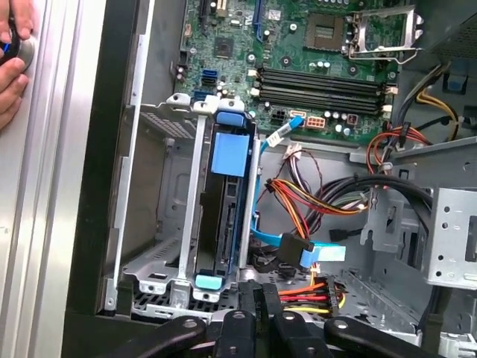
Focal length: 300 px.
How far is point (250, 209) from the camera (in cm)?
20.0
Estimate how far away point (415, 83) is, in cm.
33.3
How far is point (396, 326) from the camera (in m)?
0.206
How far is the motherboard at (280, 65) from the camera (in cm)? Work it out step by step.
Physical size ~ 24.4 cm
Edges: (179, 59), (397, 73)
Size in pixels = sqrt((397 - 179)**2 + (73 - 59)**2) = 218 px
Distance = focal length * physical size / size in pixels = 300 * 24.4 / 218 = 33.6 cm
